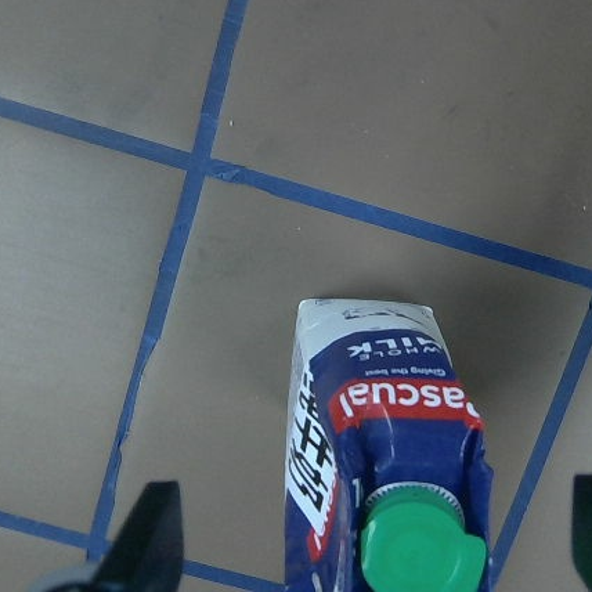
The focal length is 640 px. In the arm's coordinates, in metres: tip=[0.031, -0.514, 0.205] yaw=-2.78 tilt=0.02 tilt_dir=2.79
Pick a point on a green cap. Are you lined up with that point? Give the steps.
Green cap: at (419, 549)
Where the gripper would land: (363, 441)
Offset right in the picture: about 0.014 m
Offset up in the picture: about -0.026 m
Picture right, in the arm's axes = (cos(yaw), sin(yaw)) = (cos(-2.78), sin(-2.78)) = (-0.935, -0.354)
Picture up, in the arm's axes = (-sin(yaw), cos(yaw)) = (0.354, -0.935)
Move = offset right * picture right + offset up * picture up = 0.014 * (-0.935, -0.354) + (-0.026) * (0.354, -0.935) = (-0.022, 0.019) m
New position = tip + move = (0.031, -0.514) + (-0.022, 0.019) = (0.009, -0.495) m
Length of the move = sqrt((-0.022)^2 + 0.019^2) = 0.029 m
Lined up (within 0.02 m)? 0.029 >= 0.02, so no
